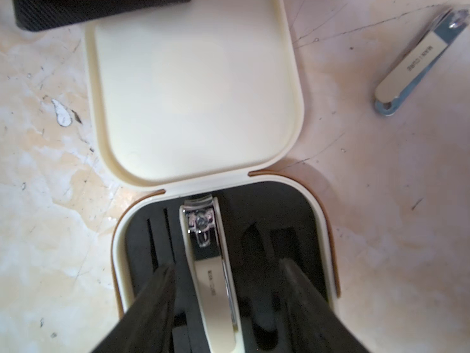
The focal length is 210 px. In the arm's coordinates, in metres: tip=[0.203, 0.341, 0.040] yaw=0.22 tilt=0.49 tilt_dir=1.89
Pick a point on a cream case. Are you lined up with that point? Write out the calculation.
Cream case: pixel (198, 86)
Where the gripper would land: (225, 264)
Error right in the image ≈ -0.016 m
Error up in the image ≈ 0.090 m
Image right, in the arm's axes = (cos(yaw), sin(yaw)) = (cos(0.22), sin(0.22)) = (0.976, 0.218)
Image up, in the arm's axes = (-sin(yaw), cos(yaw)) = (-0.218, 0.976)
Move = error right · image right + error up · image up = -0.016 · (0.976, 0.218) + 0.090 · (-0.218, 0.976) = (-0.035, 0.084) m
New position = tip + move = (0.203, 0.341) + (-0.035, 0.084) = (0.168, 0.425) m
Length of the move = √((-0.035)² + 0.084²) = 0.091 m
Lined up (within 0.02 m)? 0.091 ≥ 0.02, so no
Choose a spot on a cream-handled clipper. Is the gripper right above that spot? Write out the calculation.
Cream-handled clipper: pixel (207, 241)
Where the gripper would land: (225, 264)
Error right in the image ≈ -0.010 m
Error up in the image ≈ 0.011 m
Image right, in the arm's axes = (cos(yaw), sin(yaw)) = (cos(0.22), sin(0.22)) = (0.976, 0.218)
Image up, in the arm's axes = (-sin(yaw), cos(yaw)) = (-0.218, 0.976)
Move = error right · image right + error up · image up = -0.010 · (0.976, 0.218) + 0.011 · (-0.218, 0.976) = (-0.012, 0.009) m
New position = tip + move = (0.203, 0.341) + (-0.012, 0.009) = (0.191, 0.350) m
Length of the move = √((-0.012)² + 0.009²) = 0.015 m
Lined up (within 0.02 m)? 0.015 < 0.02, so yes
